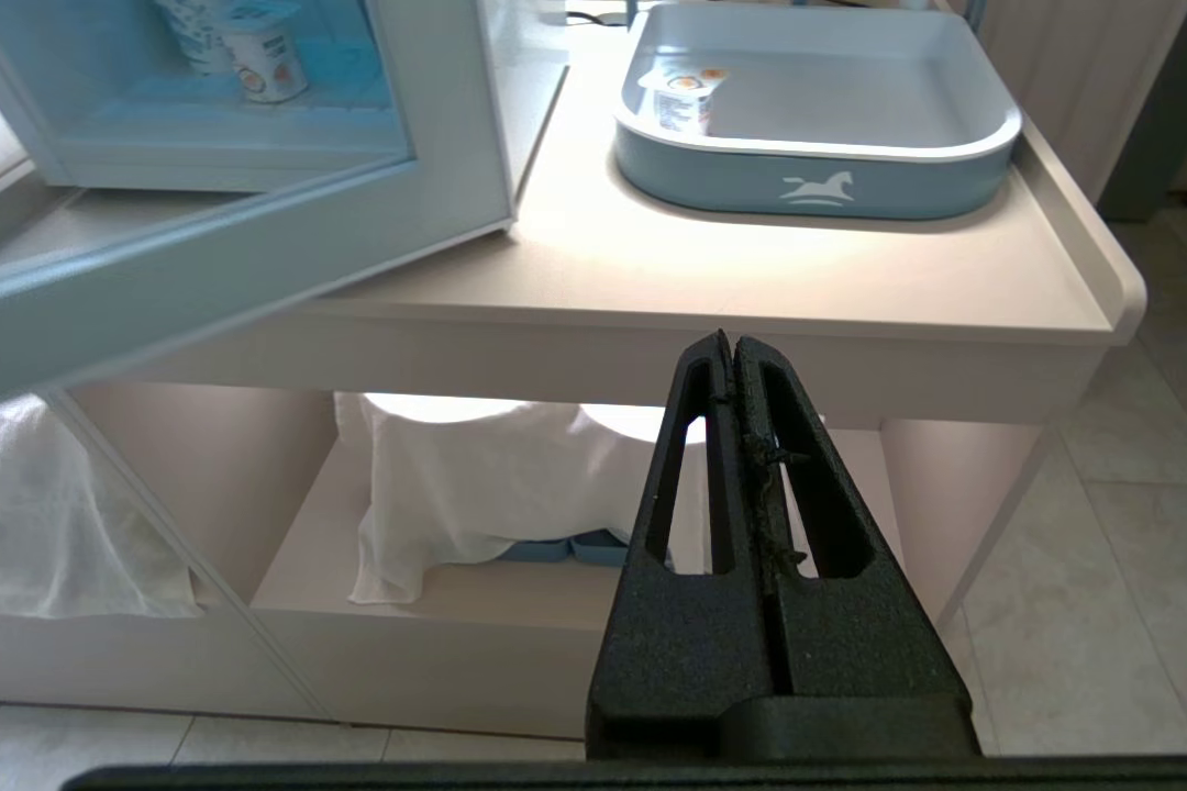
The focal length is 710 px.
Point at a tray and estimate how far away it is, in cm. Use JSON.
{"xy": [863, 111], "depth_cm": 70.6}
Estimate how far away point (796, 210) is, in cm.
56.7
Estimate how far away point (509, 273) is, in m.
0.513
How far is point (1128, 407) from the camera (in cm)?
160.1
